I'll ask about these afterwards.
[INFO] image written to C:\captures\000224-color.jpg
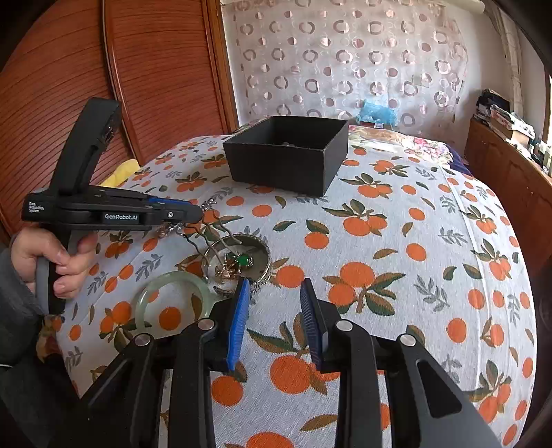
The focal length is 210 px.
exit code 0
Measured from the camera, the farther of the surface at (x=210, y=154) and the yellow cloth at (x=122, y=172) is the yellow cloth at (x=122, y=172).
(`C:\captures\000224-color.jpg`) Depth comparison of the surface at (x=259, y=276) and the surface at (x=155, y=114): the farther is the surface at (x=155, y=114).
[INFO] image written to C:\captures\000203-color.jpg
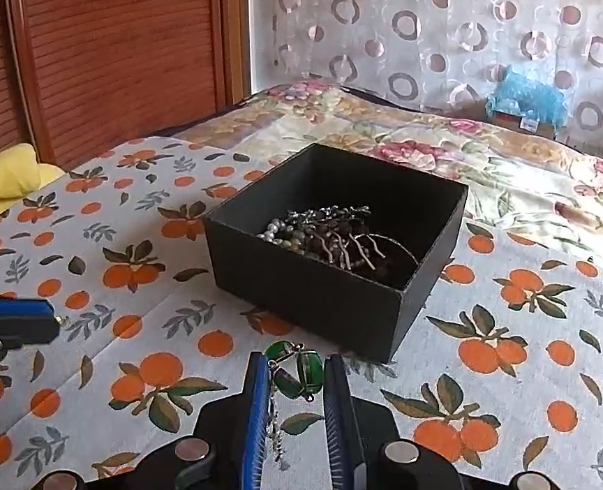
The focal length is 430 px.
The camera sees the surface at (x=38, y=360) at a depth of 0.229 metres.
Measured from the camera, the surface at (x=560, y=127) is 1.640 metres away.
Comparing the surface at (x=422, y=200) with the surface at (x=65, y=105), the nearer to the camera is the surface at (x=422, y=200).
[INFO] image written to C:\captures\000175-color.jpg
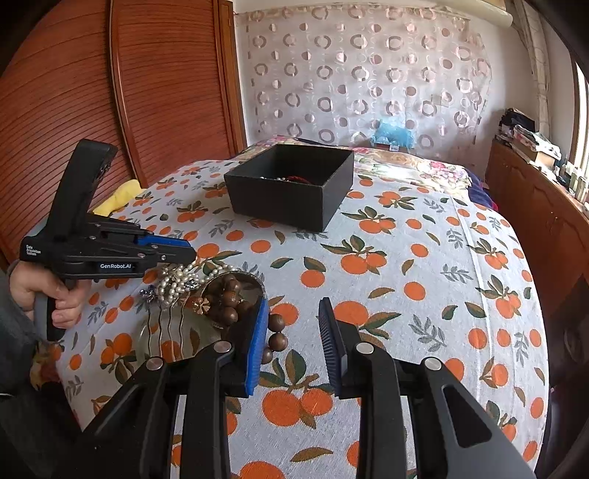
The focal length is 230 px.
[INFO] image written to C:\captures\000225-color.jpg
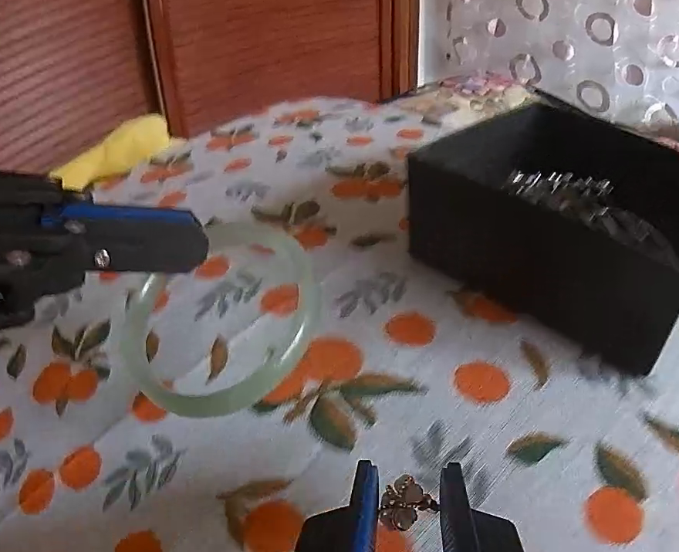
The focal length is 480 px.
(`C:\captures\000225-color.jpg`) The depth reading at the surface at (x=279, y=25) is 0.999 metres.
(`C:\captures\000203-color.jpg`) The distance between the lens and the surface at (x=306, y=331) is 0.252 metres.
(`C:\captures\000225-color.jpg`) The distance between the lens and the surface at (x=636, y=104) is 1.624 metres.
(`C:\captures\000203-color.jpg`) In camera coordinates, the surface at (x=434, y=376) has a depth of 0.223 metres.
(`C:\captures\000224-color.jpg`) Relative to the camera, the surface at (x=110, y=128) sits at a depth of 0.128 metres.
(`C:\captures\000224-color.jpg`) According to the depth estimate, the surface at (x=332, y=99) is 1.690 metres from the camera.
